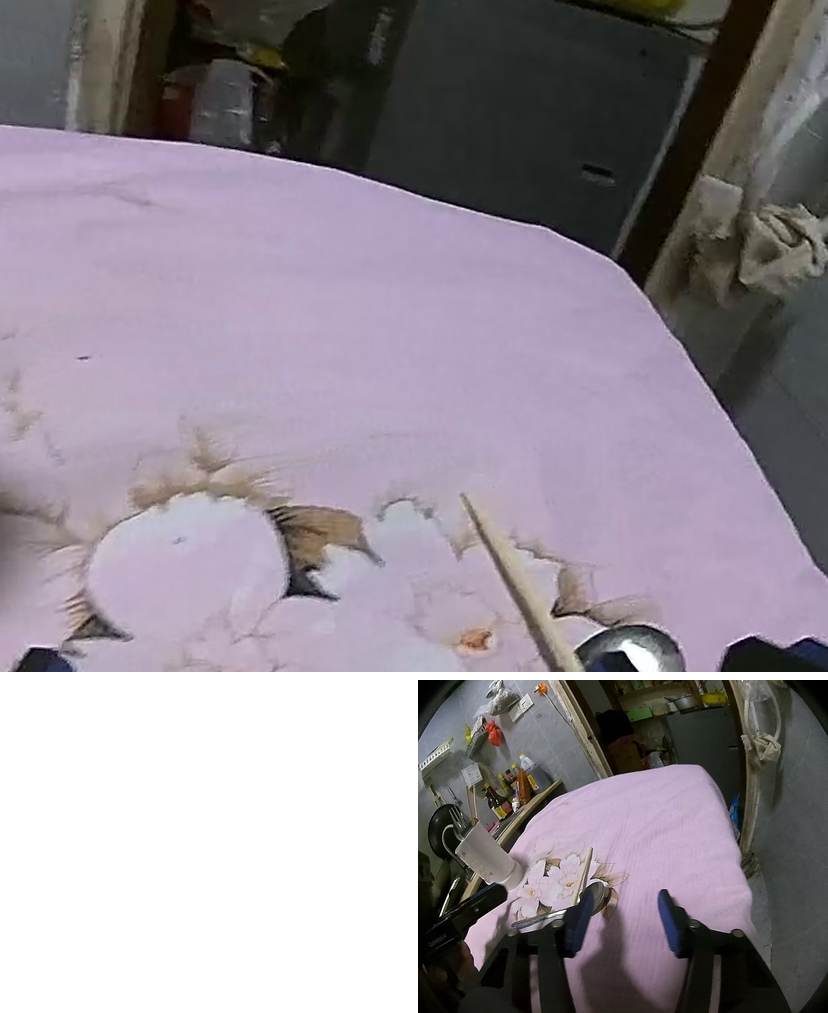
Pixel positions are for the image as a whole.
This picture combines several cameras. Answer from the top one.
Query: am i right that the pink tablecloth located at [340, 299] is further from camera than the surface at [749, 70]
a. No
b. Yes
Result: a
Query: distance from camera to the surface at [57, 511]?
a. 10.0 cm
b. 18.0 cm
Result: b
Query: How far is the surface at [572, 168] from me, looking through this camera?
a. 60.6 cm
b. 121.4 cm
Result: b
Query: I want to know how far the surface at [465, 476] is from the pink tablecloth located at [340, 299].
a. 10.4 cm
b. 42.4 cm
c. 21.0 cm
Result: a
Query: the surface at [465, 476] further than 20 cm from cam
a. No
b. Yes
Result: b
